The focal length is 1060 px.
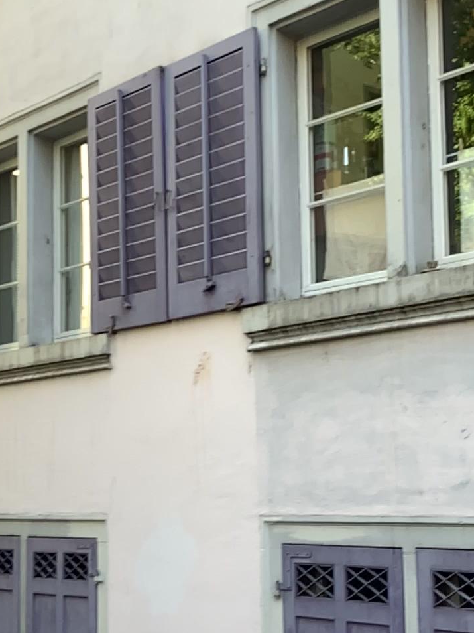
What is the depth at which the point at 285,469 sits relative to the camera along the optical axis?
4.80m

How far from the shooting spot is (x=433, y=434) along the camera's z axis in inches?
166

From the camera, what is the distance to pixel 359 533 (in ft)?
14.6

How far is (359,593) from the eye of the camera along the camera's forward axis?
4.45 metres

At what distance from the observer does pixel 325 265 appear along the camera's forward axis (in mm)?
4810

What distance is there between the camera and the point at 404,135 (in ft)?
14.8
